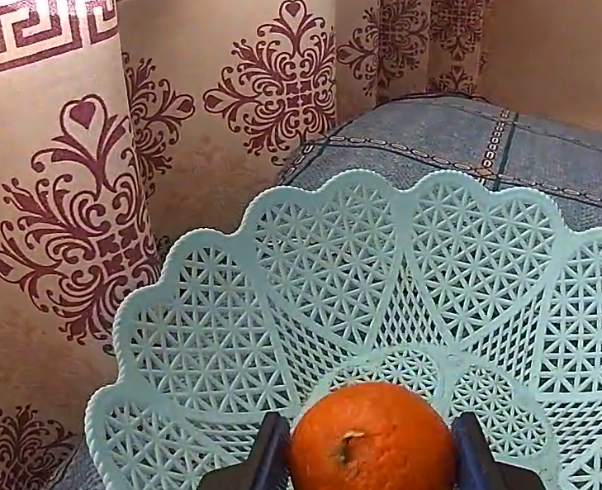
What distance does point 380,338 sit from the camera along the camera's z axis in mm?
220

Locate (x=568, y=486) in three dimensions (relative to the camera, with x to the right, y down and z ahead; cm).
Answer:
(9.7, 8.8, 15.3)

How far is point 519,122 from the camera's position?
427mm

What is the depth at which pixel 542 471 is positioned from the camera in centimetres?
16.1

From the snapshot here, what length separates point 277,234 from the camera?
0.217m

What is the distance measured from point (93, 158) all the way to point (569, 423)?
22.5 cm

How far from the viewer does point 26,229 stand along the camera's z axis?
20.9cm

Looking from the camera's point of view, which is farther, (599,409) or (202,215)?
(202,215)

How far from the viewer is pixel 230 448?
6.62 inches

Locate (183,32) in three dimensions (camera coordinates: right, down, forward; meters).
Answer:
(-0.089, -0.156, 0.346)

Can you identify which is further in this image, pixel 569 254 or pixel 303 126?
pixel 303 126

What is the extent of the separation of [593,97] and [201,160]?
3.266 feet

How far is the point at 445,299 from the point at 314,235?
0.066 m

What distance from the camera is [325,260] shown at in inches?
8.85

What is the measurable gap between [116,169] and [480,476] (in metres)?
0.188

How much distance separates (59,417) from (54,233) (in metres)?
0.156

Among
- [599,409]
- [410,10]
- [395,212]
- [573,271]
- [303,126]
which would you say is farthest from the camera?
[410,10]

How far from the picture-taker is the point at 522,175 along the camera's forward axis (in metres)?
0.332

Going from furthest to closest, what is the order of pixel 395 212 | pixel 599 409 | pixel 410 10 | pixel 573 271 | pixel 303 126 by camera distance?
pixel 410 10
pixel 303 126
pixel 395 212
pixel 573 271
pixel 599 409

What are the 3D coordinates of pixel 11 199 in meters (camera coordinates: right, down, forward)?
(-0.129, -0.023, 0.200)

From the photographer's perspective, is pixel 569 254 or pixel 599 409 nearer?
pixel 599 409

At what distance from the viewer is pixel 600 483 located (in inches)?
5.75

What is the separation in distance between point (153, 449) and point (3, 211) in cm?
13.3
